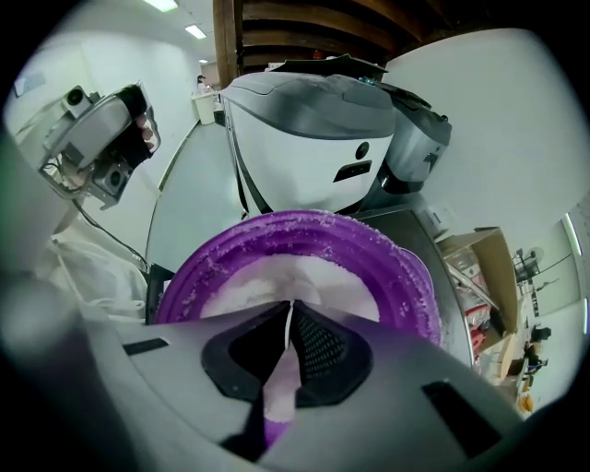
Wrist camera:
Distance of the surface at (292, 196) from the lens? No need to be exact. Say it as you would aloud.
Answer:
Thirty-nine centimetres.
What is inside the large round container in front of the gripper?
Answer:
A white, powdery or grainy material is in the container.
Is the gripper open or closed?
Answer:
Closed
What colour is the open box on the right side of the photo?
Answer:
The open box is brown.
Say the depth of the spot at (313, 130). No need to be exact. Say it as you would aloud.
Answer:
Twenty-four centimetres.
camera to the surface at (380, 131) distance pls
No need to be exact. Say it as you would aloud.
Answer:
Thirty centimetres.
